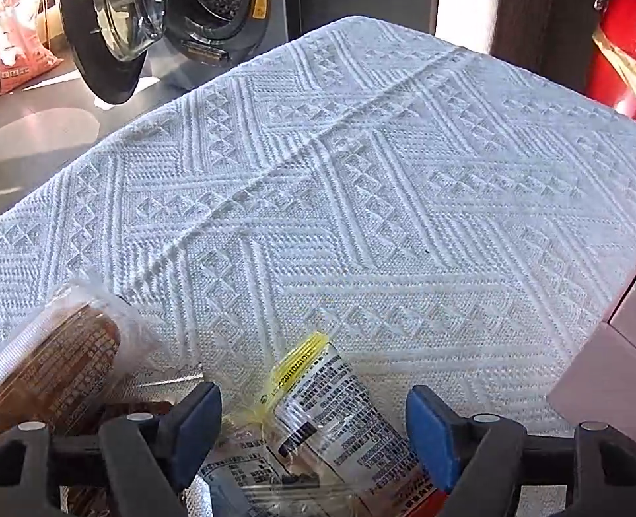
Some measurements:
Okay, how far behind point column 26, row 280 does point column 119, row 74 sit, in cm? Format: JSON
Answer:
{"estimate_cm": 77.2}
How far from the camera would you say point column 316, row 169 is, in cm? Format: JSON
Answer:
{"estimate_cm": 24.9}
Quick one: depth of point column 333, row 448, in cm? Format: JSON
Answer:
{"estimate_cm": 12.3}
Is point column 454, row 302 less than 10 cm away from where the picture was taken? Format: JSON
Answer:
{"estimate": false}
in the picture how much farther away point column 334, row 159 is than point column 25, row 411
Give it in cm. Format: JSON
Answer:
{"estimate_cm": 11.7}
